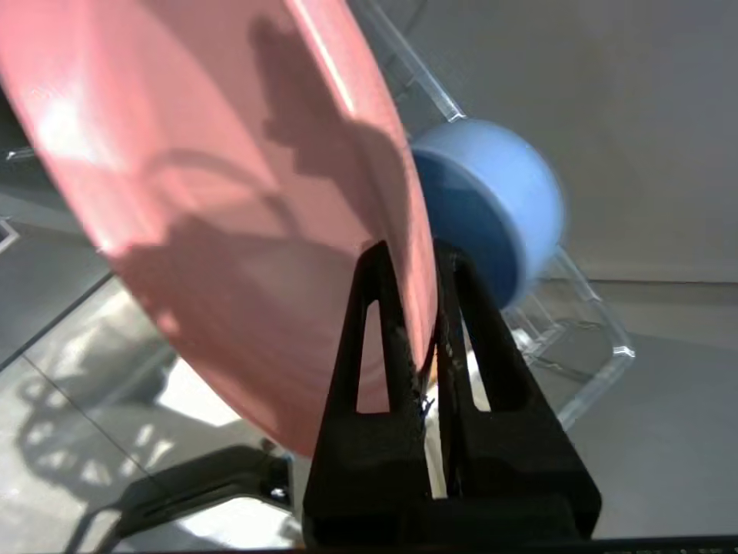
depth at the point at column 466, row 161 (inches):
9.9
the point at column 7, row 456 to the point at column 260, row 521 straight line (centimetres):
42.1
